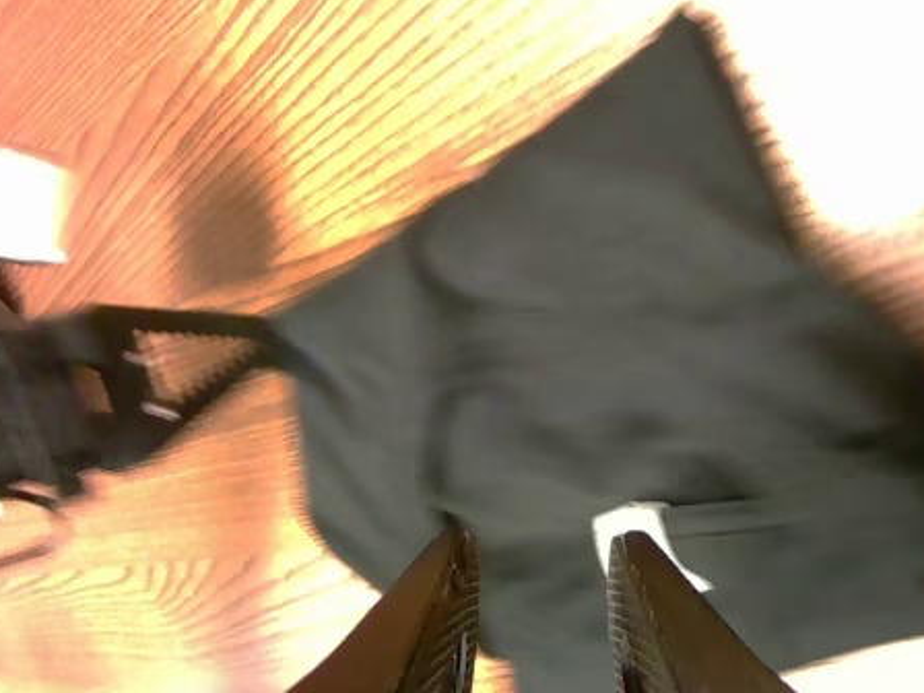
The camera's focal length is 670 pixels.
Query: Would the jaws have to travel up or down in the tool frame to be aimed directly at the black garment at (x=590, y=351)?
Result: down
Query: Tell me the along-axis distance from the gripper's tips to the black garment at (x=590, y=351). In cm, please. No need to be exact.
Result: 17 cm
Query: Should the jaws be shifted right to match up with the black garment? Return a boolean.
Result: true
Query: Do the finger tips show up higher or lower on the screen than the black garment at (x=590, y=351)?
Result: lower
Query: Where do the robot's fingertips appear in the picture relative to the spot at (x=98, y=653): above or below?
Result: above
